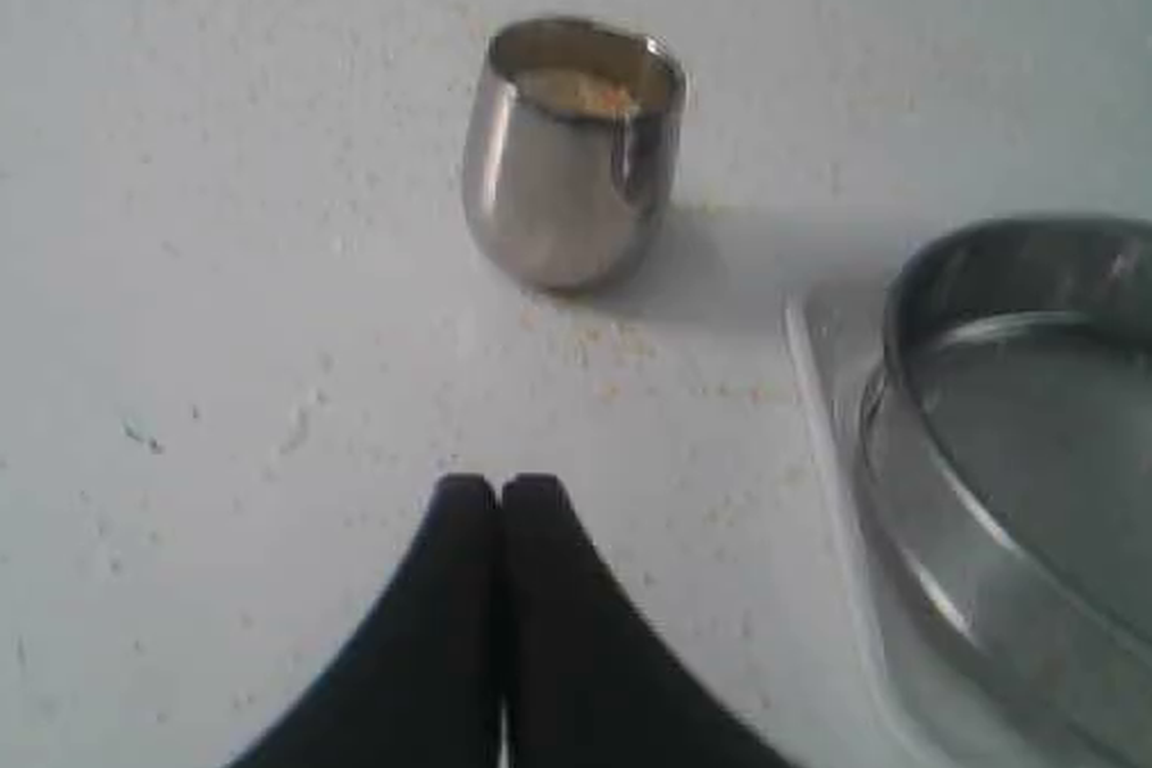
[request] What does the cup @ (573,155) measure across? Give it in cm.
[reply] 7.2 cm.
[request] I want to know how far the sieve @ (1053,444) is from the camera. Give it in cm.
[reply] 34.6 cm.
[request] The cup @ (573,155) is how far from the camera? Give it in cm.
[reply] 35.2 cm.
